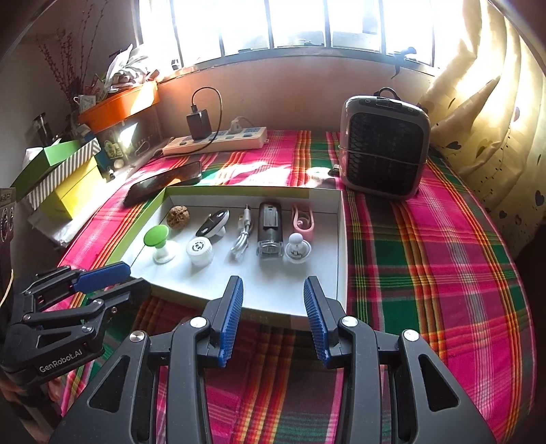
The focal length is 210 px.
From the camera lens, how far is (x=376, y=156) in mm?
219

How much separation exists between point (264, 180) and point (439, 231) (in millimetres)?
263

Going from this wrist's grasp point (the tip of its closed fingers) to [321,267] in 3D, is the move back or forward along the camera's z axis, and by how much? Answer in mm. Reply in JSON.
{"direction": "forward", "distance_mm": 65}

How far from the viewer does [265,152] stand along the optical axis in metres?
0.395

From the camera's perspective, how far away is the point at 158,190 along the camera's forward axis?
1.052ft

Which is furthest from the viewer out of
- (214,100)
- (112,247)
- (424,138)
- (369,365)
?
(214,100)

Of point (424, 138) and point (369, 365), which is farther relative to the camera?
point (424, 138)

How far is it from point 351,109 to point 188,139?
39.7cm

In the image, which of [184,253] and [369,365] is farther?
[184,253]

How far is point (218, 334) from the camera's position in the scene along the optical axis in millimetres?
73

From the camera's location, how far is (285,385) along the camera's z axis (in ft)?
0.410

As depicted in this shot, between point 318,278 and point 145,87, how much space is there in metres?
0.630

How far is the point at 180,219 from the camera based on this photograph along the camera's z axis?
240 mm

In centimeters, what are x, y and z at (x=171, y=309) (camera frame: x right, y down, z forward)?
(-9.7, 7.7, 17.7)

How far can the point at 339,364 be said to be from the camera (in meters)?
0.066

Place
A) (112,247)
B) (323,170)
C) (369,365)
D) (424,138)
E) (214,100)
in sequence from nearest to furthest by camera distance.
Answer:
(369,365) → (424,138) → (112,247) → (323,170) → (214,100)

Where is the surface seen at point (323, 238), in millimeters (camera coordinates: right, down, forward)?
(55, 9, 220)

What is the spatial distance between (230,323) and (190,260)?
151mm

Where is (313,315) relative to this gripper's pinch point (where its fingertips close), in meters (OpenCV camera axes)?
(0.019, 0.004, -0.037)

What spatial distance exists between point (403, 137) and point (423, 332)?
0.674 feet

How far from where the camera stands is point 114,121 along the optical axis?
37.9 cm

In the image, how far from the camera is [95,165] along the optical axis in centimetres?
38.2

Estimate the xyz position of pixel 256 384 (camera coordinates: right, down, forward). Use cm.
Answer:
(-1.1, 11.6, 12.7)

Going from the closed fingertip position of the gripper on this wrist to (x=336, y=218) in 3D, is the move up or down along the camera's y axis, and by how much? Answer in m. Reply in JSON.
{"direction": "up", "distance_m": 0.050}

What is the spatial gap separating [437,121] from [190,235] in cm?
54.0

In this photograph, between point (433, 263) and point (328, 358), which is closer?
point (328, 358)

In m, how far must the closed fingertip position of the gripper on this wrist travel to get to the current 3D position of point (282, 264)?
0.075
